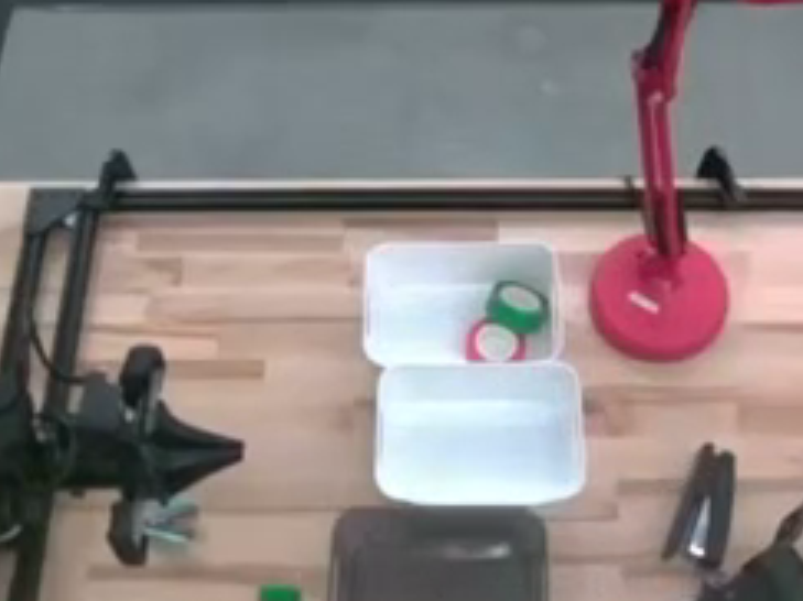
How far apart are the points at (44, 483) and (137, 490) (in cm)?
7.8
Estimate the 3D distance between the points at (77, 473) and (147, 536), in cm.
7.7
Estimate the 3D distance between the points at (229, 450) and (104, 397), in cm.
12.0
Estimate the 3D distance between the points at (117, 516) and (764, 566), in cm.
48.4
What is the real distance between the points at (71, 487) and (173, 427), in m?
0.095
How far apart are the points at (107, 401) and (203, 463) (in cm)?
9.8
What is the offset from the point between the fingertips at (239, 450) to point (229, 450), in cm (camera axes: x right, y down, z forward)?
-0.9, 0.0, 0.4
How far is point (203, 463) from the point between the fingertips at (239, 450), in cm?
3.3
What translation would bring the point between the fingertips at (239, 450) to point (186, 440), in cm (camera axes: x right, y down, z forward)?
-4.4, -0.9, -0.5
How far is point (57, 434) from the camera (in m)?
0.865
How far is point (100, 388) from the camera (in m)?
0.829
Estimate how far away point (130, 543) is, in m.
0.815
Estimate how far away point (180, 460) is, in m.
0.871
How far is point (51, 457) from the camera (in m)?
0.856
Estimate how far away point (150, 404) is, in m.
0.912
